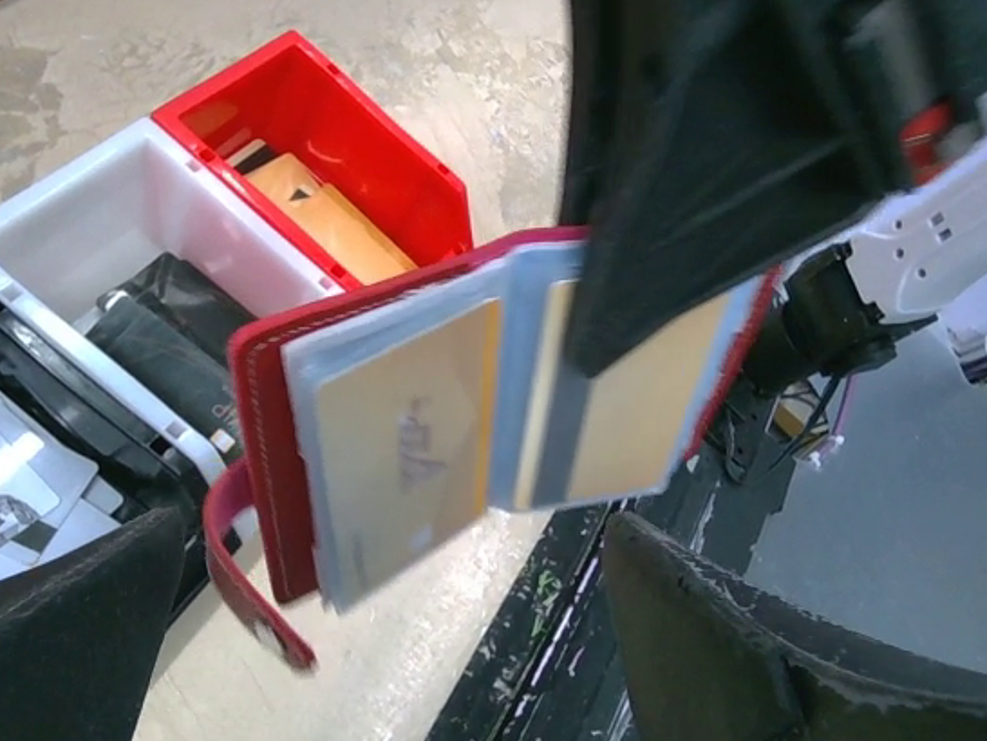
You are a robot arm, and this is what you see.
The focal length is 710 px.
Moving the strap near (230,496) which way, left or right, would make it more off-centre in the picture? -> left
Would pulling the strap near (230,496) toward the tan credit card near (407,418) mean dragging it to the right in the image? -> yes
